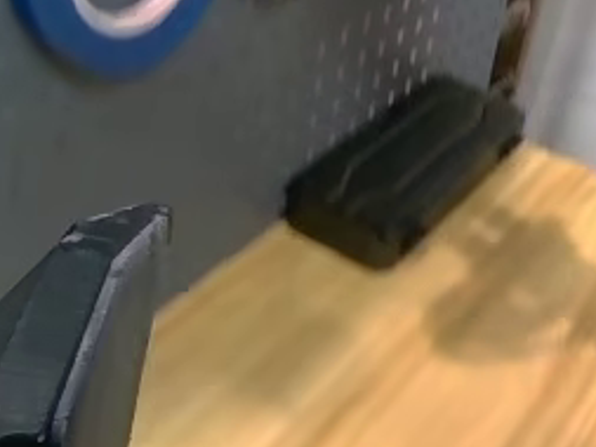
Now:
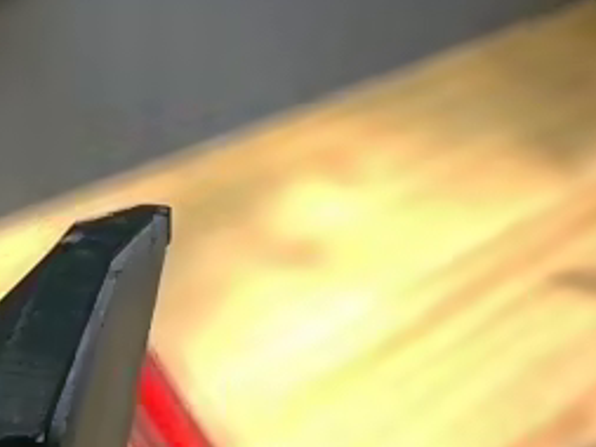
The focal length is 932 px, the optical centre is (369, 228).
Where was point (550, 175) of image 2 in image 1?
[267, 410]
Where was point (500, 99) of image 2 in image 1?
[206, 349]
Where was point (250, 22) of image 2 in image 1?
out of view
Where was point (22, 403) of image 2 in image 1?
on the gripper
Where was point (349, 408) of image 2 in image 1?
out of view
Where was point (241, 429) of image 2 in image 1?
out of view
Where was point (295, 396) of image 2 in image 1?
out of view
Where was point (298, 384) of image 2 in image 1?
out of view
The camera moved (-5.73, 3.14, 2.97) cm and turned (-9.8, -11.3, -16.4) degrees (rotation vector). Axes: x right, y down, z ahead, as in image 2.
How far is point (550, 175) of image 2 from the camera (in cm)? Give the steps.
Same point in image 1: (267, 410)
Lens distortion: small
With the camera's turn undone = (267, 410) rotated by (9.8, 11.3, 16.4) degrees = (426, 240)
Shift in x = 426 − 550 = -124 px
Pixels from centre = 426 − 369 = 57 px
Depth = (focal length × move right − pixels from centre × move ahead) ÷ shift = (932 × (-5.73) − 57 × 2.97) ÷ (-124) = (-5340.36 − 169.29) ÷ (-124) = -5509.65 ÷ (-124) = 44.4 cm
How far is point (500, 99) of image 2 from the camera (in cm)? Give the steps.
Same point in image 1: (206, 349)
Lens distortion: small
With the camera's turn undone = (206, 349) rotated by (9.8, 11.3, 16.4) degrees = (385, 166)
Shift in x = 385 − 500 = -115 px
Pixels from centre = 385 − 369 = 16 px
Depth = (focal length × move right − pixels from centre × move ahead) ÷ shift = (932 × (-5.73) − 16 × 2.97) ÷ (-115) = (-5340.36 − 47.52) ÷ (-115) = -5387.88 ÷ (-115) = 46.9 cm
